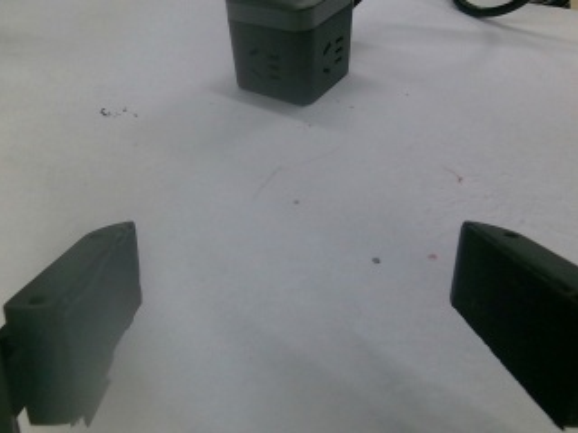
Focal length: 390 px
**Question:** Tell which is farther away: the point at <470, 20> or the point at <551, 78>.
**Answer:** the point at <470, 20>

**Question:** How far away does the point at <212, 255> sit from the point where this was shot (cm)? Roughly is fine.
**Answer:** approximately 16 centimeters

**Question:** Would you say the point at <280, 177> or the point at <29, 60> is farther from the camera?
**Answer:** the point at <29, 60>

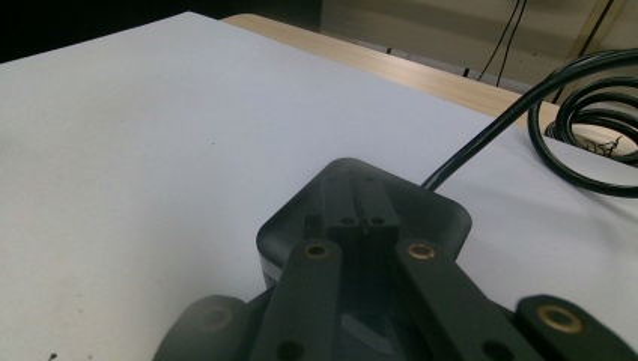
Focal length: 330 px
**Question:** Tell which is farther away: the point at <109, 41> or the point at <337, 173>.
**Answer:** the point at <109, 41>

**Question:** How far away does the point at <140, 218> sit from the point where this was shot (cm)? Roughly is fine.
**Answer:** approximately 19 centimeters

**Question:** Would you say the point at <215, 175> or the point at <282, 83> is farther from the camera?
**Answer:** the point at <282, 83>

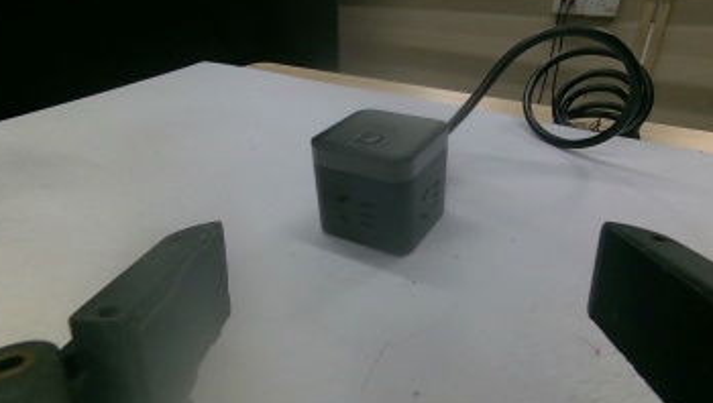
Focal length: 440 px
**Question:** Tell which is farther away: the point at <198, 176> or the point at <689, 369>.
**Answer:** the point at <198, 176>

**Question:** How far away does the point at <60, 206> sit from the point where this was shot (cm)? Roughly is fine.
**Answer:** approximately 30 centimeters

**Question:** Would you say the point at <496, 45> or the point at <384, 169> is farther from the camera?
**Answer:** the point at <496, 45>

